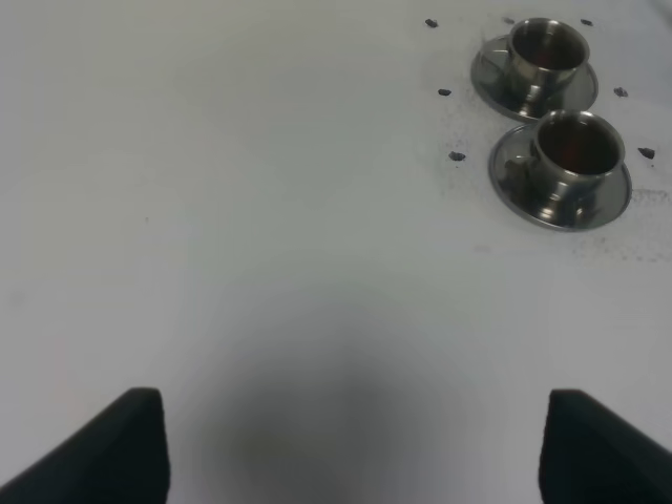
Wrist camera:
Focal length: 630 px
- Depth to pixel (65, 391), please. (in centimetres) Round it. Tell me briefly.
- Pixel (65, 391) appears at a camera distance of 34 centimetres.
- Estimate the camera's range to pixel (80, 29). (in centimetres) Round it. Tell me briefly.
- Pixel (80, 29) has a depth from the camera of 48 centimetres.
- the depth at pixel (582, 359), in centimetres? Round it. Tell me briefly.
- Relative to the camera, pixel (582, 359) sits at a depth of 36 centimetres.
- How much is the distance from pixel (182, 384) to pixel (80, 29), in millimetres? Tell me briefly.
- The direct distance between pixel (182, 384) and pixel (80, 29) works out to 300 millimetres.
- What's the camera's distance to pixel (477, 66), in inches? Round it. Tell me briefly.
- Pixel (477, 66) is at a depth of 19 inches.
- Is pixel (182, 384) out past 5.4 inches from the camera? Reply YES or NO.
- YES.
